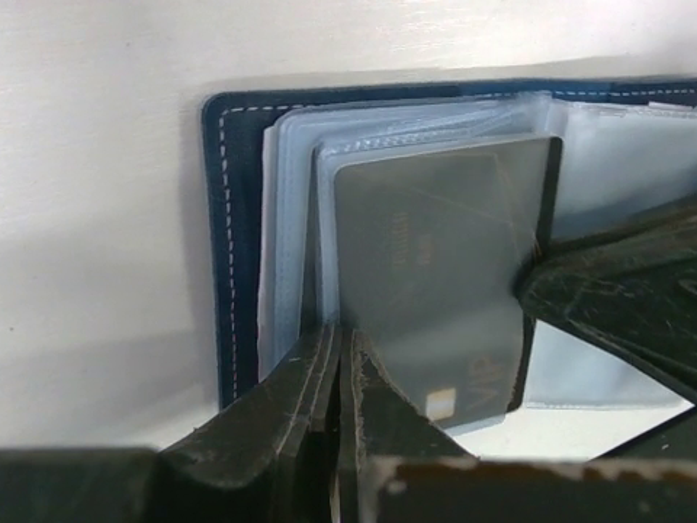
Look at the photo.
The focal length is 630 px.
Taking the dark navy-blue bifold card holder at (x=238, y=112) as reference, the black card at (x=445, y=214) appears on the right side in the photo.
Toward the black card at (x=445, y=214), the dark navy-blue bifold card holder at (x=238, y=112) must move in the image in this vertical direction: down.
